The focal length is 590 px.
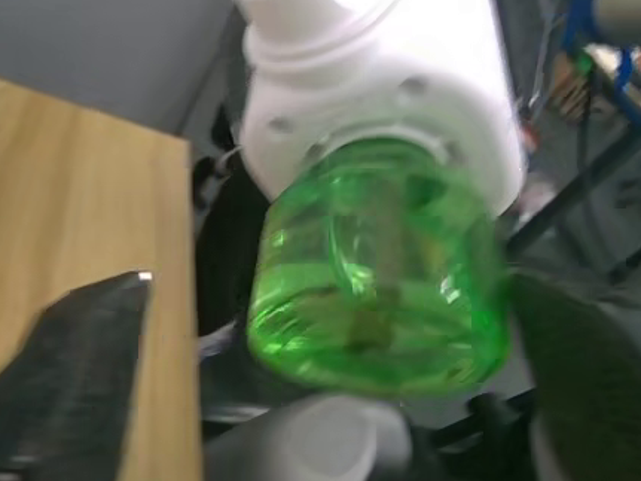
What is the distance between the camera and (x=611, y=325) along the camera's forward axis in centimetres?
7.7

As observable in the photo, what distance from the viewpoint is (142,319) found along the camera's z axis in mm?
91

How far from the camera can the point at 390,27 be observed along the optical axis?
0.103 m

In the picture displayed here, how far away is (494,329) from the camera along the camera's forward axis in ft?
0.319

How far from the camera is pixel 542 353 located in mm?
92

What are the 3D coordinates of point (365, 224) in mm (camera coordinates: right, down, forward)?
(7, -3, 99)

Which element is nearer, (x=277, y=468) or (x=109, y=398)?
(x=109, y=398)

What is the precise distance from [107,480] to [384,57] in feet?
0.259

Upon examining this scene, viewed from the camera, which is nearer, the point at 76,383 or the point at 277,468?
the point at 76,383

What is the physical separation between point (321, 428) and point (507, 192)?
1.111ft

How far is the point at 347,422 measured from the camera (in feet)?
1.352

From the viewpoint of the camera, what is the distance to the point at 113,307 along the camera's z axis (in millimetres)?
83

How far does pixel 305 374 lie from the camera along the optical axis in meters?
0.105

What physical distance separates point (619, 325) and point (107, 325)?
0.221 ft

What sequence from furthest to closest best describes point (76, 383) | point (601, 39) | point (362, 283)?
point (601, 39), point (362, 283), point (76, 383)

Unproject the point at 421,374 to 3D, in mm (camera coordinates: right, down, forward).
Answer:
(17, 23, 102)

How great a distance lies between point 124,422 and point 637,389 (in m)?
0.066

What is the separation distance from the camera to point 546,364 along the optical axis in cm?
9.1

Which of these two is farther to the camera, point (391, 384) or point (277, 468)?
point (277, 468)

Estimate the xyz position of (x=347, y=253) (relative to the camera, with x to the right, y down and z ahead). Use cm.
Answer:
(0.4, 0.2, 9.7)

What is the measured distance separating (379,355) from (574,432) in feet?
0.103

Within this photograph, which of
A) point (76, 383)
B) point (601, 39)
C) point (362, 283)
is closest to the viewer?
point (76, 383)
